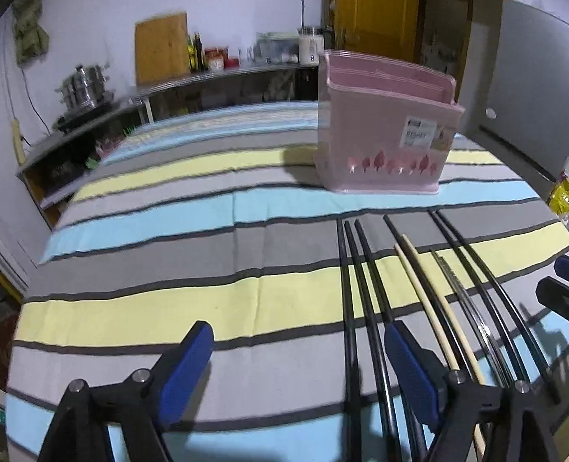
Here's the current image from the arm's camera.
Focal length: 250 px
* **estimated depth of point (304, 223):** 22.0 cm
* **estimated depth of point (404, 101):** 19.0 cm
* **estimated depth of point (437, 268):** 18.1 cm
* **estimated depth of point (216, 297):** 16.8 cm
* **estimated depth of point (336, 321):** 15.3 cm
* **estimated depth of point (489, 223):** 22.2 cm
